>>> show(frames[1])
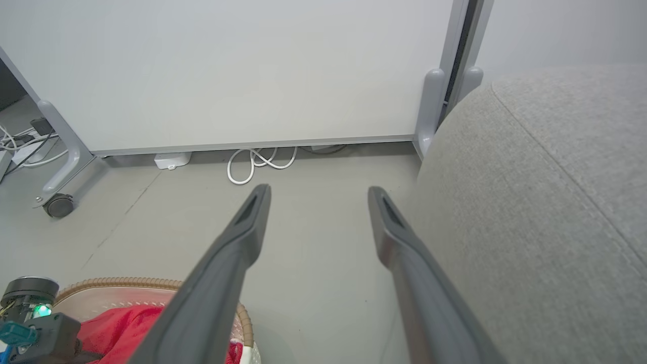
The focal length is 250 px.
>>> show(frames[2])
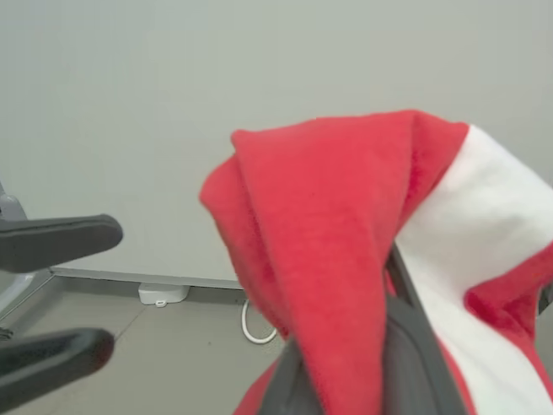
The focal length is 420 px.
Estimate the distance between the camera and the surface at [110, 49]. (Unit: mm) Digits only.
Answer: 670
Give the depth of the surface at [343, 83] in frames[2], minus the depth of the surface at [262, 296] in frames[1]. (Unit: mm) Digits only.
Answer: 143
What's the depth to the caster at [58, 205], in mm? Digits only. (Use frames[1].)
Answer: 607
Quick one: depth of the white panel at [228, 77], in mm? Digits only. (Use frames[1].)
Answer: 540
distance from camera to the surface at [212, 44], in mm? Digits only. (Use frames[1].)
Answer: 496
